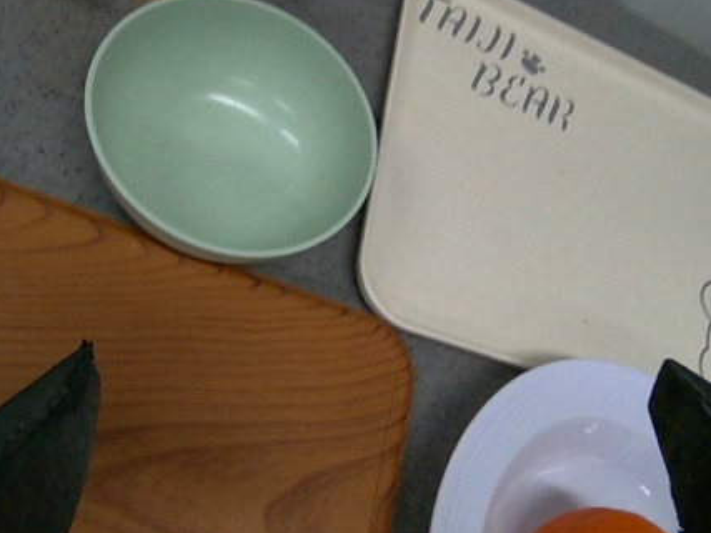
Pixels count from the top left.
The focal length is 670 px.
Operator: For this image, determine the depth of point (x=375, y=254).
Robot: 14.4 in
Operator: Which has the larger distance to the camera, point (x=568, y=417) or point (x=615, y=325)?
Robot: Point (x=615, y=325)
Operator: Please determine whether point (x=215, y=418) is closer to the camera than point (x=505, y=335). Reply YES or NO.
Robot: YES
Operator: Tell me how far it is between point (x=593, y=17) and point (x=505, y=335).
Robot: 12.2 in
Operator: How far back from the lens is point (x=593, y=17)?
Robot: 21.6 in
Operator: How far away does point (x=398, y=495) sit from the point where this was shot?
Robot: 13.0 in
